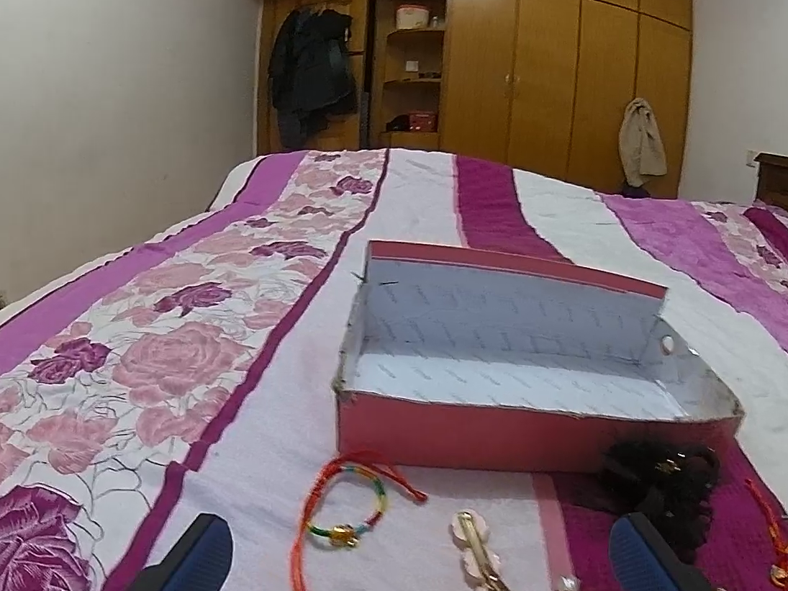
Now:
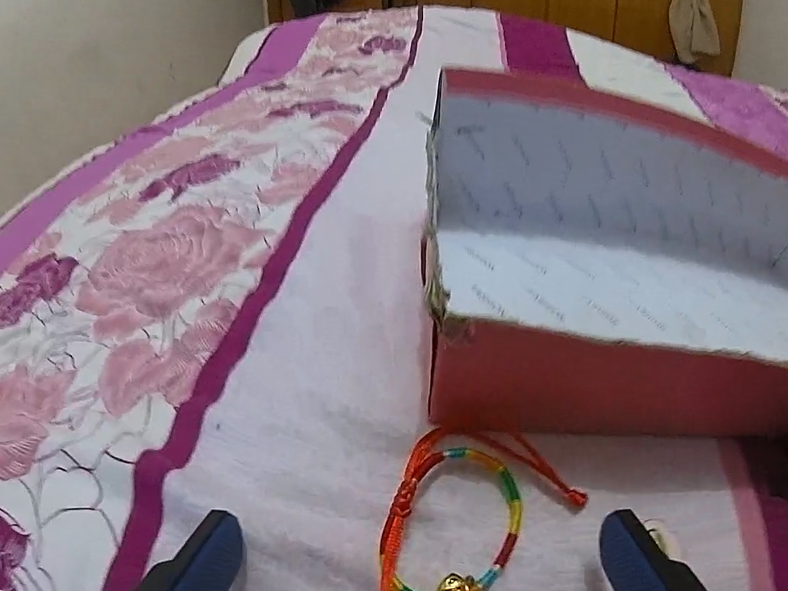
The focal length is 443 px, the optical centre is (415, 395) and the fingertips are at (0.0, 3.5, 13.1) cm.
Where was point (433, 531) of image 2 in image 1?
[333, 508]
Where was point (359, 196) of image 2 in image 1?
[314, 325]
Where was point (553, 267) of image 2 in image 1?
[437, 375]
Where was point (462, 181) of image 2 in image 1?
[382, 319]
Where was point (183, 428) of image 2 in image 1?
[195, 454]
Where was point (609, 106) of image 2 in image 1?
[494, 262]
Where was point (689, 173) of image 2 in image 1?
[551, 303]
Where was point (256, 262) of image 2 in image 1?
[243, 367]
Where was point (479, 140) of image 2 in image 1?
[394, 291]
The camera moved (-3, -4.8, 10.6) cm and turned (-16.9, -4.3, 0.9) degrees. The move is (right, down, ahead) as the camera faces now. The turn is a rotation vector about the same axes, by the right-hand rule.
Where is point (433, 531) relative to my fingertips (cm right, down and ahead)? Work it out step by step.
Match in image 1: (333, 508)
Lens distortion: small
Corrected for the turn = (333, 508) rotated by (16.9, 4.3, -0.9) degrees = (370, 375)
Disparity in y = 375 − 531 = -156 px
Pixels from centre = 375 − 395 = -20 px
Depth = (focal length × move down − pixels from centre × move ahead) ÷ disparity = (443 × (-4.8) − (-20) × 10.6) ÷ (-156) = (-2126.4 − (-212)) ÷ (-156) = -1914.4 ÷ (-156) = 12.3 cm
Right of the camera = (x − centre x) × depth ÷ focal length = (433 − 415) × 12.3 ÷ 443 = 0.5 cm
Down from the camera = (y − centre y) × depth ÷ focal length = (531 − 395) × 12.3 ÷ 443 = 3.8 cm
From the fingertips = (right, down, depth) − fingertips = (0.5, 3.8, 12.3) − (0.0, 3.5, 13.1) = (0.5, 0.3, -0.8) cm
Between the fingers? yes
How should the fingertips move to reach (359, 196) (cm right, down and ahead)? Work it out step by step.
Match in image 1: (314, 325)
Lens distortion: significant, but it mostly cancels in the depth
Corrected for the turn = (314, 325) rotated by (16.9, 4.3, -0.9) degrees = (338, 184)
Disparity in x = 338 − 359 = -21 px
Pixels from centre = 338 − 415 = -77 px
Depth = (focal length × move right − pixels from centre × move ahead) ÷ disparity = (443 × (-3) − (-77) × 10.6) ÷ (-21) = (-1329 − (-816.2)) ÷ (-21) = -512.8 ÷ (-21) = 24.4 cm
Right of the camera ≈ -3.4 cm
Down from the camera ≈ -11.9 cm
From the fingertips = (right, down, depth) − fingertips = (-3.4, -11.9, 24.4) − (0.0, 3.5, 13.1) = (-3.4, -15.4, 11.3) cm
Between the fingers? no
